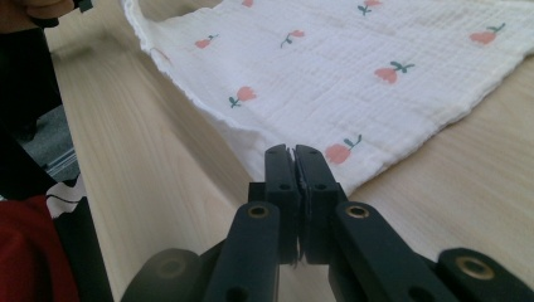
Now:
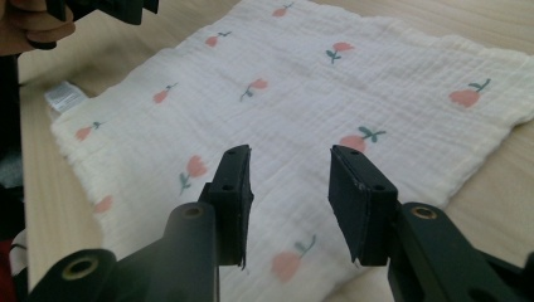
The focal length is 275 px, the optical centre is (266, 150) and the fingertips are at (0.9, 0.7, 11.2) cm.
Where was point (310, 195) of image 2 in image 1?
[353, 109]
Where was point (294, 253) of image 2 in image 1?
[343, 146]
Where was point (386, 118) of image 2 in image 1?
[414, 55]
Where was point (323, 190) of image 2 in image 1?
[363, 105]
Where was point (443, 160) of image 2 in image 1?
[466, 81]
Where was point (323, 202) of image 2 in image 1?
[365, 113]
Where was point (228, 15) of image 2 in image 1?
out of view
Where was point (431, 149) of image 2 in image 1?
[455, 75]
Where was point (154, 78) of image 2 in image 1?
[195, 29]
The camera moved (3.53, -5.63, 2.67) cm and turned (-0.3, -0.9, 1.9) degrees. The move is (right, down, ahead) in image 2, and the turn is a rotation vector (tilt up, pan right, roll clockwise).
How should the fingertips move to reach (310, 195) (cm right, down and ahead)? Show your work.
Match in image 1: (353, 109)
Lens distortion: small
Without the rotation = (353, 109) rotated by (0.3, 0.9, -1.9) degrees = (356, 104)
Disparity in y = 104 - 195 = -91 px
Pixels from centre = 104 - 150 = -46 px
Depth = (focal length * move down - pixels from centre * move ahead) / disparity = (275 * (-5.63) - (-46) * 2.67) / (-91) = (-1548.25 - (-122.82)) / (-91) = -1425.43 / (-91) = 15.7 cm
Right of the camera = (x - centre x) * depth / focal length = (310 - 266) * 15.7 / 275 = 2.5 cm
Down from the camera = (y - centre y) * depth / focal length = (195 - 150) * 15.7 / 275 = 2.6 cm
From the fingertips = (right, down, depth) - fingertips = (2.5, 2.6, 15.7) - (0.9, 0.7, 11.2) = (1.6, 1.9, 4.5) cm
Is that point where the fingertips would close? no
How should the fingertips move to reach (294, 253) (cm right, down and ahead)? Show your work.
Match in image 1: (343, 146)
Lens distortion: small
Without the rotation = (343, 146) rotated by (0.3, 0.9, -1.9) degrees = (347, 142)
Disparity in y = 142 - 253 = -111 px
Pixels from centre = 142 - 150 = -8 px
Depth = (focal length * move down - pixels from centre * move ahead) / disparity = (275 * (-5.63) - (-8) * 2.67) / (-111) = (-1548.25 - (-21.36)) / (-111) = -1526.89 / (-111) = 13.8 cm
Right of the camera = (x - centre x) * depth / focal length = (294 - 266) * 13.8 / 275 = 1.4 cm
Down from the camera = (y - centre y) * depth / focal length = (253 - 150) * 13.8 / 275 = 5.2 cm
From the fingertips = (right, down, depth) - fingertips = (1.4, 5.2, 13.8) - (0.9, 0.7, 11.2) = (0.5, 4.5, 2.6) cm
Is that point where the fingertips would close? no
